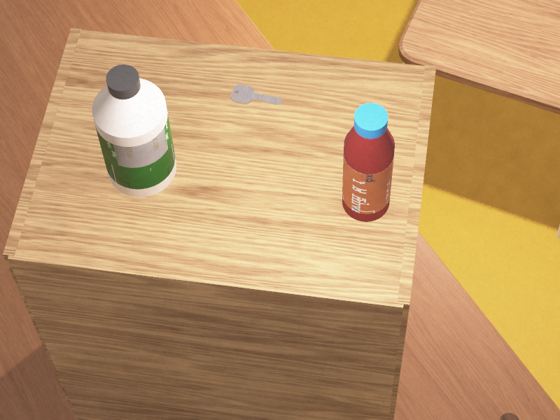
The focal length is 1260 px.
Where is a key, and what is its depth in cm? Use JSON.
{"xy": [250, 95], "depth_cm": 131.2}
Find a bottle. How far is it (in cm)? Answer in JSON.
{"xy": [134, 133], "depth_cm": 116.5}
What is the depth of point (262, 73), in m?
1.33
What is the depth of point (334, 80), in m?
1.32
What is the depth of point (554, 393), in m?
2.55
